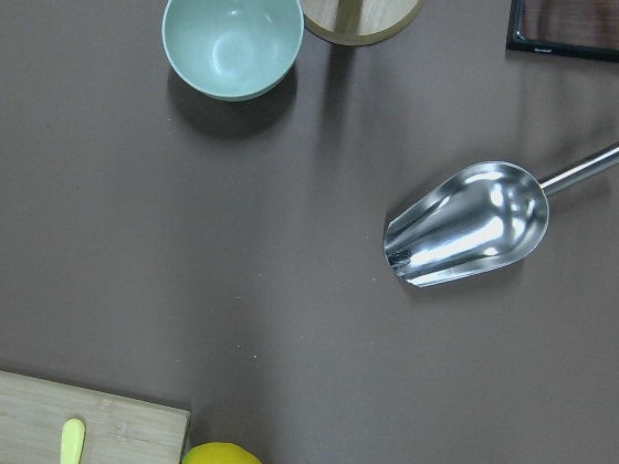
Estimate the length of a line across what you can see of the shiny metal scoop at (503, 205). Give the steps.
Real size ≈ 9.3 cm
Opposite edges: (489, 163), (521, 257)
Size in the image = √((521 - 489)² + (257 - 163)²) = 99 px
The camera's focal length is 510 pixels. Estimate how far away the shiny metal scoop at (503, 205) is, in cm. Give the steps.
Depth = focal length × real size / size in the image = 510 × 9.3 / 99 = 47.9 cm
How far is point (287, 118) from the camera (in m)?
0.530
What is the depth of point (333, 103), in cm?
52.8
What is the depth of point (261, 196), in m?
0.528
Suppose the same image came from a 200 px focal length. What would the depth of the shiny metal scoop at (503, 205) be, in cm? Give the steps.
Depth = focal length × real size / size in the image = 200 × 9.3 / 99 = 18.8 cm
